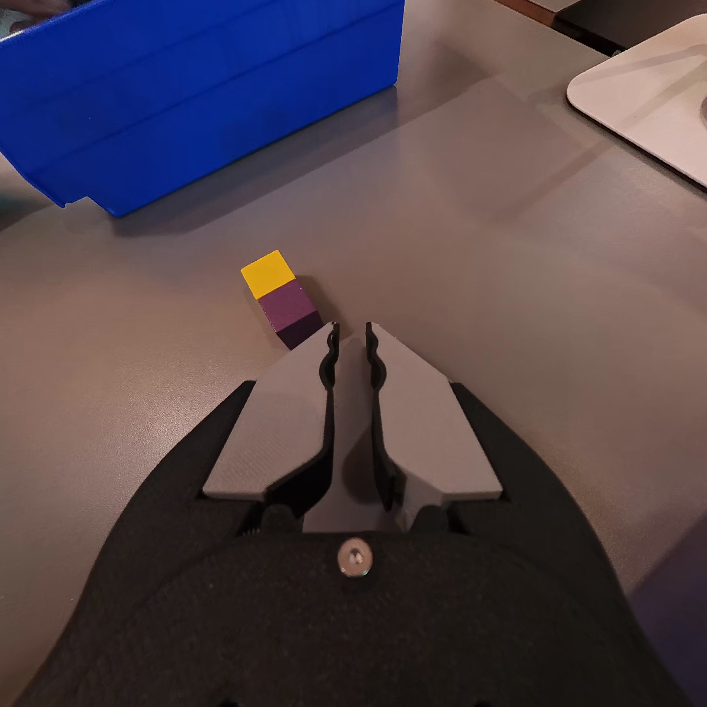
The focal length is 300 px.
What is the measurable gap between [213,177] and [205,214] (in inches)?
1.60

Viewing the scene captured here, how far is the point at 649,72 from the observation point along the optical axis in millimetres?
224

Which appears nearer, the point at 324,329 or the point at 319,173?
the point at 324,329

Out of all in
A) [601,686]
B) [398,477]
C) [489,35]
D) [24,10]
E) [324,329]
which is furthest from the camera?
[489,35]

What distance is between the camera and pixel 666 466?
133mm

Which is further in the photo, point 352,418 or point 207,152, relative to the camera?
point 207,152

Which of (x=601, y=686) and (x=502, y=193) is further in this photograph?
(x=502, y=193)

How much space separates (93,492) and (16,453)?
6.0cm

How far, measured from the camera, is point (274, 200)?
8.93 inches

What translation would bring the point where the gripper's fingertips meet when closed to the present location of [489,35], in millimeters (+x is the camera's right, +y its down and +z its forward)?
(126, -279, 121)

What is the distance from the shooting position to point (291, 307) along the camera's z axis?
159 mm

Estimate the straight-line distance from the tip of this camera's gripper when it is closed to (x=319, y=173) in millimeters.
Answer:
152

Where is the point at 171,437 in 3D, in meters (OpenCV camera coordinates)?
(-0.102, 0.047, 0.166)

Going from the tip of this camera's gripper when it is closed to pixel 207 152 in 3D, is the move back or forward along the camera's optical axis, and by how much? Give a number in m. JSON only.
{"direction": "forward", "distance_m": 0.076}

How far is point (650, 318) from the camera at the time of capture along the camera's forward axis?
6.24 inches

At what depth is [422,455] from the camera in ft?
0.24

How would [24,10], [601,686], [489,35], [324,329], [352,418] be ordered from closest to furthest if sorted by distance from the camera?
[601,686] < [324,329] < [352,418] < [24,10] < [489,35]

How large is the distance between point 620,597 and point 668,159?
0.888 ft

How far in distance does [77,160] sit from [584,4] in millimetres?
446

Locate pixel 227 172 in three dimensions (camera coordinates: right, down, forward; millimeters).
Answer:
(-105, -150, 246)

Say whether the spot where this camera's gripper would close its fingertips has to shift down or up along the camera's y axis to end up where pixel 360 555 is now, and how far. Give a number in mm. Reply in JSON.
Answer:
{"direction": "down", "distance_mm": 50}

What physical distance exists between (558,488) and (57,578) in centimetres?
22.1

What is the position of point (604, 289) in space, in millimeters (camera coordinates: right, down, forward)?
(142, -36, 168)

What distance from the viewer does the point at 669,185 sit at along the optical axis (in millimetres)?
189

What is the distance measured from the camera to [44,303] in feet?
0.70

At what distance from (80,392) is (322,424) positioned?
0.625 feet

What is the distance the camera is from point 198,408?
17.0cm
